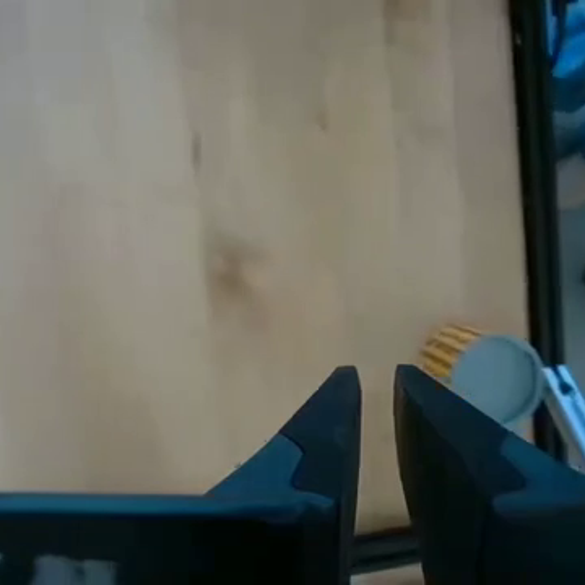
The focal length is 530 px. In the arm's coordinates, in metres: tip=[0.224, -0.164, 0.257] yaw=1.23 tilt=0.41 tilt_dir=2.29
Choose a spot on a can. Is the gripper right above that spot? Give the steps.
Can: at (494, 374)
Spot straight below the gripper: (260, 327)
Error right in the picture: about 0.145 m
Error up in the picture: about -0.029 m
Picture right, in the arm's axes = (cos(yaw), sin(yaw)) = (cos(1.23), sin(1.23)) = (0.334, 0.942)
Picture up, in the arm's axes = (-sin(yaw), cos(yaw)) = (-0.942, 0.334)
Move = error right * picture right + error up * picture up = 0.145 * (0.334, 0.942) + (-0.029) * (-0.942, 0.334) = (0.076, 0.127) m
New position = tip + move = (0.224, -0.164) + (0.076, 0.127) = (0.300, -0.037) m
Length of the move = sqrt(0.076^2 + 0.127^2) = 0.148 m
Lined up (within 0.02 m)? 0.148 >= 0.02, so no
